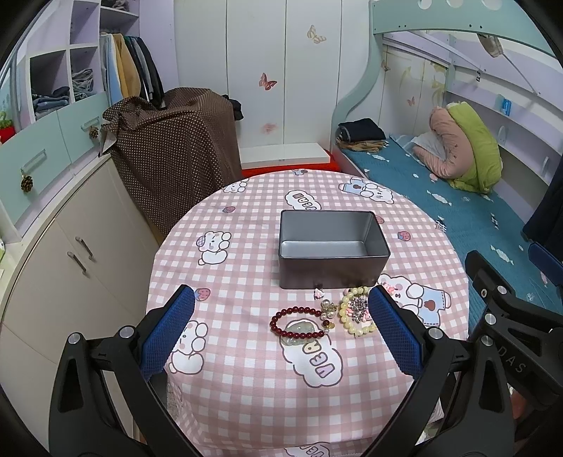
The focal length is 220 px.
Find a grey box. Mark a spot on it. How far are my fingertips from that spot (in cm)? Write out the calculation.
Where the fingertips would meet: at (281, 282), depth ≈ 13.1 cm
Grey box: at (327, 249), depth ≈ 34.6 cm
Ahead = object depth - fingertip depth = 34.6 - 13.1 = 21.5 cm
Right of the fingertips ≈ 7.4 cm
Down from the fingertips ≈ 0.3 cm
Straight-line distance = √(ahead² + right² + down²) = √(21.5² + 7.4² + 0.3²) = 22.7 cm
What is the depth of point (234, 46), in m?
1.03
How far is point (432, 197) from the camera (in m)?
0.97
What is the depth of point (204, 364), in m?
0.21
